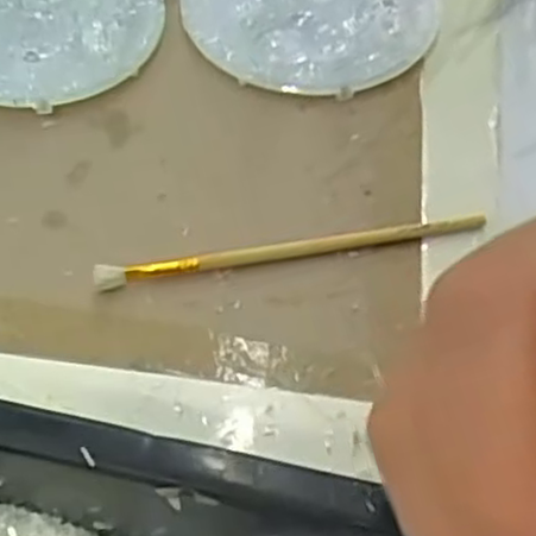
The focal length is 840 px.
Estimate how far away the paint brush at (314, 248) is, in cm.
35.4
